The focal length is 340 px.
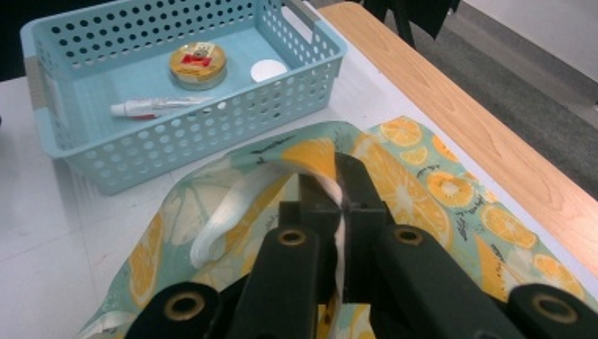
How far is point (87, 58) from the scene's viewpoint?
16.40 inches

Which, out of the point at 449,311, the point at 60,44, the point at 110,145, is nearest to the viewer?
the point at 449,311

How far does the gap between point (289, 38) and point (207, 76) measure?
0.387ft

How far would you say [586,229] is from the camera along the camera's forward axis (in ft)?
1.176

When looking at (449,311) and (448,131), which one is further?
(448,131)

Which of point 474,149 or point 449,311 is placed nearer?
point 449,311

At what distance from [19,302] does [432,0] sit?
4.640 feet

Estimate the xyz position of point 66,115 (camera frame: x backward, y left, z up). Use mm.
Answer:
(-344, 237, 55)

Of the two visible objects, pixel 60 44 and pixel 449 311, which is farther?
pixel 60 44

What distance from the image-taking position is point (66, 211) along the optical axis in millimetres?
329

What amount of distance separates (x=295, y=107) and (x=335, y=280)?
1.034ft

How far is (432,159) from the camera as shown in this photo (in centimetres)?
36.5

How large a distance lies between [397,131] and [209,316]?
0.364m

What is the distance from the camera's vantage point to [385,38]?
53.8 cm

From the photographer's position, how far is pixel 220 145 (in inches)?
14.32

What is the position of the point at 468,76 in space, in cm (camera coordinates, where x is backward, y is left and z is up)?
(-143.6, -71.9, 39.7)

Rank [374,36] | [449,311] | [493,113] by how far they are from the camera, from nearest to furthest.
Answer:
[449,311] → [374,36] → [493,113]

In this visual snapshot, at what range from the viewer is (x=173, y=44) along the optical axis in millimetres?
461

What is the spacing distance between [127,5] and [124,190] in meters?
0.224

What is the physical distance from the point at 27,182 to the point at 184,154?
0.535ft

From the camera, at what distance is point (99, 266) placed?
30.1cm

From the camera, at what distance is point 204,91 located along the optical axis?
42.4cm

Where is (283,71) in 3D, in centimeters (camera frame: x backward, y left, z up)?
(-37.2, 1.7, 10.8)
